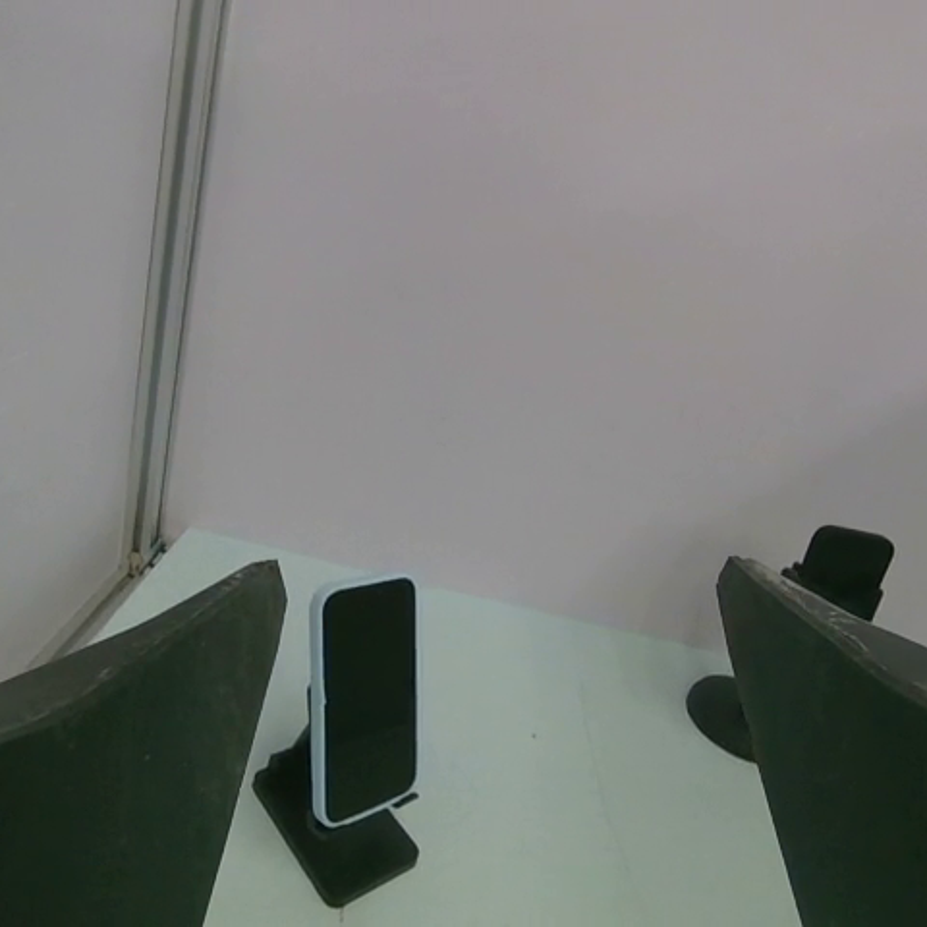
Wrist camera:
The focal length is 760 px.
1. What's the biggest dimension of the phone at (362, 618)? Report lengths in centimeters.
15.1
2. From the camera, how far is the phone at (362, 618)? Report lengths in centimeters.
46.0
